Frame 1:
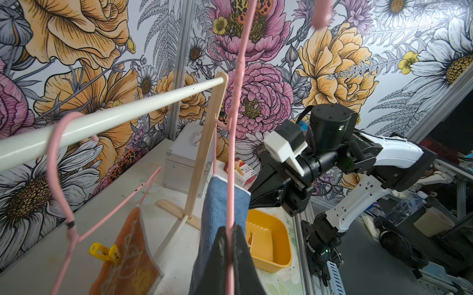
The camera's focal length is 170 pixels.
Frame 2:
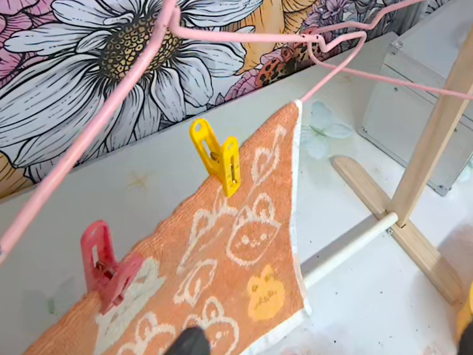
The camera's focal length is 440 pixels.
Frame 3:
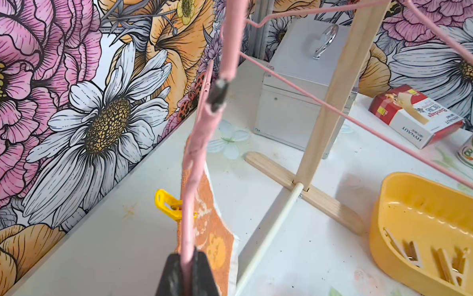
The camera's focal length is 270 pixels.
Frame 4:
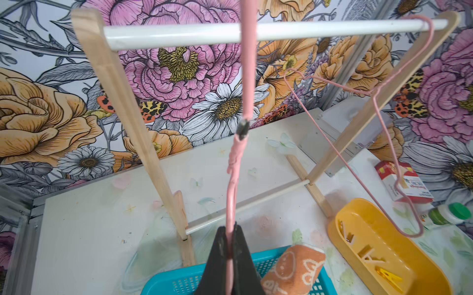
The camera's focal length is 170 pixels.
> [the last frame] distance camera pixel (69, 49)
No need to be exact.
About 30 cm
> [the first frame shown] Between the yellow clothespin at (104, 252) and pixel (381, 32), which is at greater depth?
Pixel (381, 32)
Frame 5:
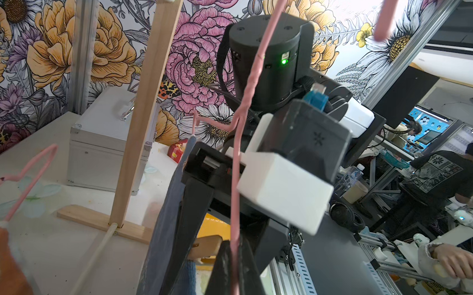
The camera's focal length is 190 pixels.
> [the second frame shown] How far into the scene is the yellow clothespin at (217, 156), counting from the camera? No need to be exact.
About 26 cm
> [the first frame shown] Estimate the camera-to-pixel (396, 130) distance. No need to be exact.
About 70 cm
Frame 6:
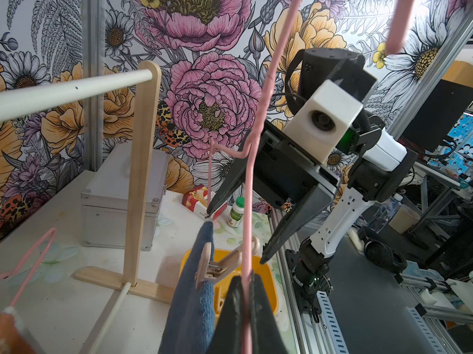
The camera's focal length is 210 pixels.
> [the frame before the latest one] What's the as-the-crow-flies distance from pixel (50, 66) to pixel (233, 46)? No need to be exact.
About 64 cm
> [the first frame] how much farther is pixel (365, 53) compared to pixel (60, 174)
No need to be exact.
About 21 cm
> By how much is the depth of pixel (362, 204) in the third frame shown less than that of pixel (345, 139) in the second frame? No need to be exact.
10 cm
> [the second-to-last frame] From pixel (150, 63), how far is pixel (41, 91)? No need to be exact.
About 48 cm
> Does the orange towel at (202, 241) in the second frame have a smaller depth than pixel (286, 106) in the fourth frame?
Yes
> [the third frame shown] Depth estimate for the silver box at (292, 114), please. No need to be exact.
About 55 cm
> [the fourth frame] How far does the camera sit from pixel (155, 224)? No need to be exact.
About 46 cm
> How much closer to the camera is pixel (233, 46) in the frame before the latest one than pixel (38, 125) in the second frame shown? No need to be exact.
38 cm
